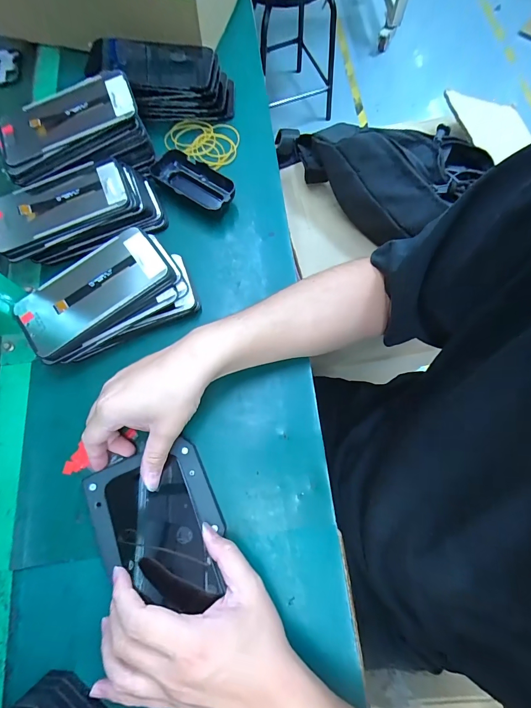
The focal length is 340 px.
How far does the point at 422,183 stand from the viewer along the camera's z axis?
42.0cm

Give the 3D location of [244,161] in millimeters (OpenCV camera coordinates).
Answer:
(-29, -261, 470)

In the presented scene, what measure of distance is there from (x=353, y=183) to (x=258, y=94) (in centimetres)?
20.2

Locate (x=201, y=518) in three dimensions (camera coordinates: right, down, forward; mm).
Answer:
(-60, 155, 310)

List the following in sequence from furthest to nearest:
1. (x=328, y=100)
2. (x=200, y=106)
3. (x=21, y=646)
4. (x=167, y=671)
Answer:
(x=328, y=100) > (x=200, y=106) > (x=21, y=646) > (x=167, y=671)

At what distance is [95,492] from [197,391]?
0.482 ft

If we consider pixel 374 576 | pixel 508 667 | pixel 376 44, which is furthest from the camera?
pixel 376 44

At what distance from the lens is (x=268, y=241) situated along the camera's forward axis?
16.78 inches

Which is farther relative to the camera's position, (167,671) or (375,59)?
(375,59)

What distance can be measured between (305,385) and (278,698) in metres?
0.254

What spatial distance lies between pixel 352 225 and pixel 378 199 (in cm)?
7.4

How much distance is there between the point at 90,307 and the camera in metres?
0.350

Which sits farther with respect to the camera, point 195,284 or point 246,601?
point 195,284

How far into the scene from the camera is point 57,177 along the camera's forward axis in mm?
400

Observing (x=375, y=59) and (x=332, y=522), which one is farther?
(x=375, y=59)

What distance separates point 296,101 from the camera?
1468 mm

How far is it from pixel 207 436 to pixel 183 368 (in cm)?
8.9

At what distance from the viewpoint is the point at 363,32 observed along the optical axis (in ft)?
5.660

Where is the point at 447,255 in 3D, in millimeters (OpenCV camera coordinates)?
(149, -80, 284)

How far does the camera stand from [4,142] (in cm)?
39.0

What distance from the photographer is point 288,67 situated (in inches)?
65.04

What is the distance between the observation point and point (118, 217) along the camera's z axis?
39.0cm

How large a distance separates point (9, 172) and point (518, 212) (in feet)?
1.622
